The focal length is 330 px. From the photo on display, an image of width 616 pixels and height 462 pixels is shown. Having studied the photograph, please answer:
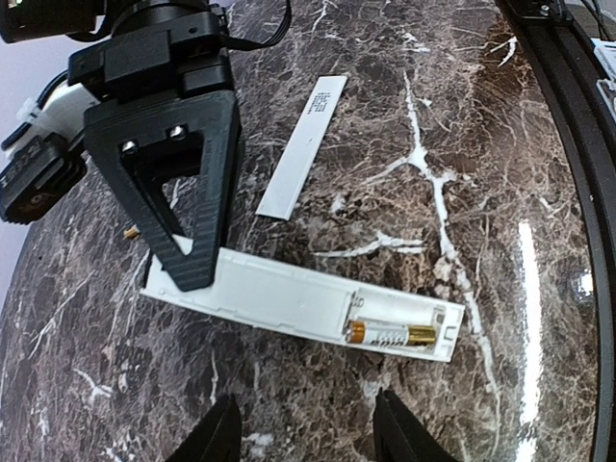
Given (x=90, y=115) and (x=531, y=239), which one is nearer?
(x=90, y=115)

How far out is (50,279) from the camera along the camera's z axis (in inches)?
13.25

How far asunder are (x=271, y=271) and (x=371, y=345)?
0.054 metres

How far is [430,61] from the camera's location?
258 mm

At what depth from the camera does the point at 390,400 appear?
8.1 centimetres

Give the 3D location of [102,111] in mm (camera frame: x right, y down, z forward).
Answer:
(-80, -49, 112)

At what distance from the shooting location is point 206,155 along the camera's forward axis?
4.76 inches

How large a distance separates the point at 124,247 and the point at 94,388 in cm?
14.0

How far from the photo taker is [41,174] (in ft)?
0.414

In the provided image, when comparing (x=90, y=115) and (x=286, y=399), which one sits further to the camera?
(x=286, y=399)

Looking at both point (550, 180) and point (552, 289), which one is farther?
point (550, 180)

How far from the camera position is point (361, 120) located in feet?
0.834

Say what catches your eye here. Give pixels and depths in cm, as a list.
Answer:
- flat white cover strip (301, 144): 26.1 cm

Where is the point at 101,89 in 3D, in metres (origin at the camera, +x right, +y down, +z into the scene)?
(-0.081, -0.058, 0.109)

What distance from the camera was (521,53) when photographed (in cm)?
22.4

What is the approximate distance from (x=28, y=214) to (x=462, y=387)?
255 millimetres

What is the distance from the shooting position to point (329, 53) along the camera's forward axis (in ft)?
1.027

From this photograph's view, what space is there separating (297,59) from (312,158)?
0.153 metres
